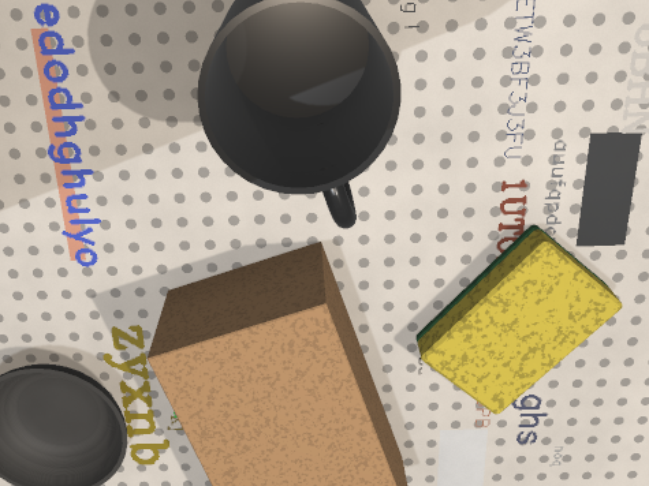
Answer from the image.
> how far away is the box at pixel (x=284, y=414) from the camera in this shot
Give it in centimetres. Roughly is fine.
Looks like 41cm.
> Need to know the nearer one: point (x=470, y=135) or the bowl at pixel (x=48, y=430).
The closer one is point (x=470, y=135).
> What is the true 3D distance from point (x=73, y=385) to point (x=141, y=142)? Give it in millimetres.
Roughly 170mm in a straight line.
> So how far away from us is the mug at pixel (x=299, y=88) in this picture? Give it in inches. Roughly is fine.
16in, roughly.
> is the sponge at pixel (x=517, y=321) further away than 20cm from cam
yes
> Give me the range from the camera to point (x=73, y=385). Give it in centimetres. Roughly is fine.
48cm, roughly.
